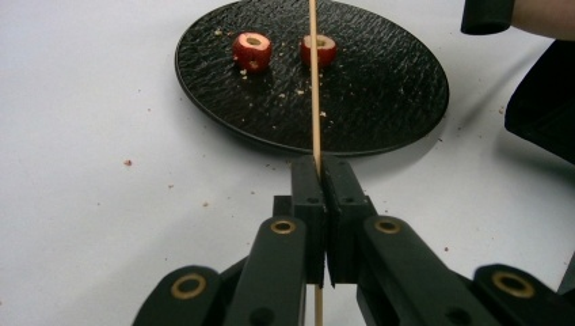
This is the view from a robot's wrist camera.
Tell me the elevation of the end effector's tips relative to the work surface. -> The drop is 2.1in.
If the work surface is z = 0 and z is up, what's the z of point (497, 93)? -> It's 0.0in up.
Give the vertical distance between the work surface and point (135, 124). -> It's 0.0in up.
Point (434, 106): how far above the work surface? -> It's 0.8in up.
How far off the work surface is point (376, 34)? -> It's 0.7in up.
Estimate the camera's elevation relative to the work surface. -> It's 5.7in up.
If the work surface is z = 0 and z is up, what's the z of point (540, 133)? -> It's 1.1in up.
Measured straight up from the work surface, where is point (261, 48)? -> Its height is 1.1in.
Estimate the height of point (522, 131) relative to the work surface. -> It's 0.9in up.
